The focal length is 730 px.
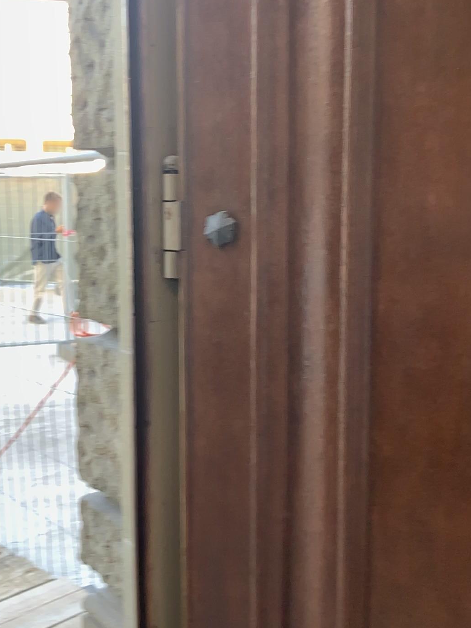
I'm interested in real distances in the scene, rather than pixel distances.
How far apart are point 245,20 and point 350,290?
1.61 feet

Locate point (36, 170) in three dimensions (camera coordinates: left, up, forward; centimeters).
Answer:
(79, 57, 285)

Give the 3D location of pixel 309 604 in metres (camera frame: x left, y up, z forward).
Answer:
(-0.13, -0.52, 1.35)

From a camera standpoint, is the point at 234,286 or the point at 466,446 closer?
the point at 466,446

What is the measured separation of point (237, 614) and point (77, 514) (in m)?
1.01

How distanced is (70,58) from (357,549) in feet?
4.95

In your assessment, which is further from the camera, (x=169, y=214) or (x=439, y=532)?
(x=169, y=214)

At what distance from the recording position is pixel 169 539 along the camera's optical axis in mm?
1466

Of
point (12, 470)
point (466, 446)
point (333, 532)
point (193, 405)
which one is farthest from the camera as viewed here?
point (12, 470)

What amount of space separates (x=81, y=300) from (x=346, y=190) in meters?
1.18

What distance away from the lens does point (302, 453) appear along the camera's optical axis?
1.30 meters

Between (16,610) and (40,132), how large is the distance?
6.02ft

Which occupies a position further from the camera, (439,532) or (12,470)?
(12,470)

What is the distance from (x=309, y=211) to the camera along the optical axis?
1.23m

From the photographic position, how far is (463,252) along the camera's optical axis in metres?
1.14

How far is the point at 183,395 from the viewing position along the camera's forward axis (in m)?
1.37

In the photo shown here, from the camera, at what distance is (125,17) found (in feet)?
4.39

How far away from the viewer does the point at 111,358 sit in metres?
2.06

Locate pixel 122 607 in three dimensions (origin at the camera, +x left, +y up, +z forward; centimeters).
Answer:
(28, -72, 185)

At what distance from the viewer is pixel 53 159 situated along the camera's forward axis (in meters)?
2.84

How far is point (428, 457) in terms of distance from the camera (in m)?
1.21

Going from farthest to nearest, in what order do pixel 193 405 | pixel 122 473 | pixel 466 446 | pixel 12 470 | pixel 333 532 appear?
1. pixel 12 470
2. pixel 122 473
3. pixel 193 405
4. pixel 333 532
5. pixel 466 446

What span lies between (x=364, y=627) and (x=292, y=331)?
1.74 ft
